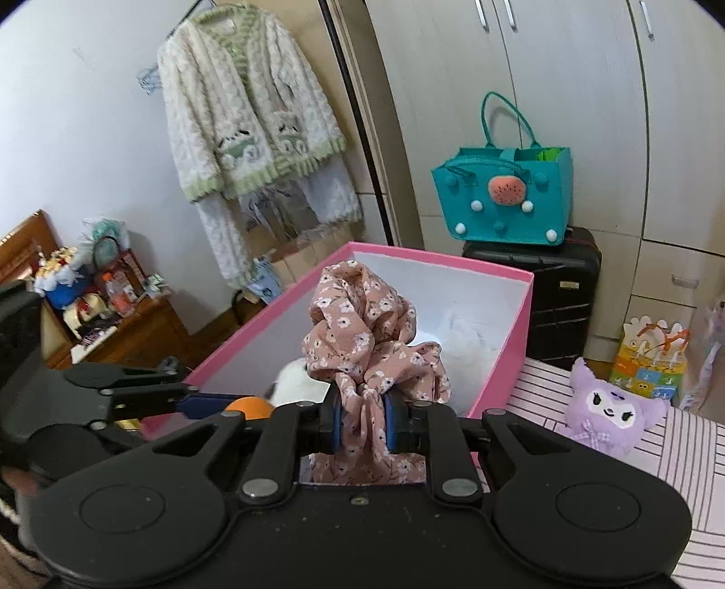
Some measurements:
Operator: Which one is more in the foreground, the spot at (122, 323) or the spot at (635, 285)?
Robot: spot at (635, 285)
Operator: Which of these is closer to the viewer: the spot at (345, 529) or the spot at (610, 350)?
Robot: spot at (345, 529)
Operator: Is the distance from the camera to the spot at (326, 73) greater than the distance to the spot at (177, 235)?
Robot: no
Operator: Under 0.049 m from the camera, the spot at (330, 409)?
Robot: no
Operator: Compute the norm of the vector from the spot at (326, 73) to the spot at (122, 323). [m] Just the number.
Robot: 1.12
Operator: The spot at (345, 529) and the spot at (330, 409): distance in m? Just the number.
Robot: 0.06
